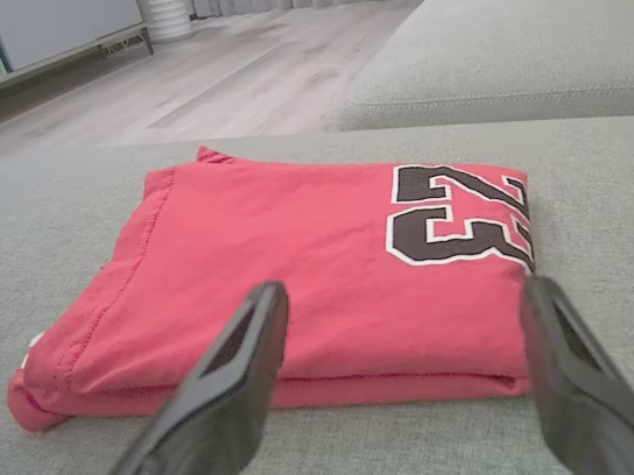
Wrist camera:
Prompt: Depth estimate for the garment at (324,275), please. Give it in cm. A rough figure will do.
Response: 23 cm.

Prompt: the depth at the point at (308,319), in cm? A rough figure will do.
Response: 22 cm.

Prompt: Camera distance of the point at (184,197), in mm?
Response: 315 mm.

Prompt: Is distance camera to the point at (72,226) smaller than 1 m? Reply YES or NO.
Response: YES.

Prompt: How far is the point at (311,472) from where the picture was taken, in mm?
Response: 199 mm.

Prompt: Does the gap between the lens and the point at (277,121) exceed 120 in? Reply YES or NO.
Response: NO.

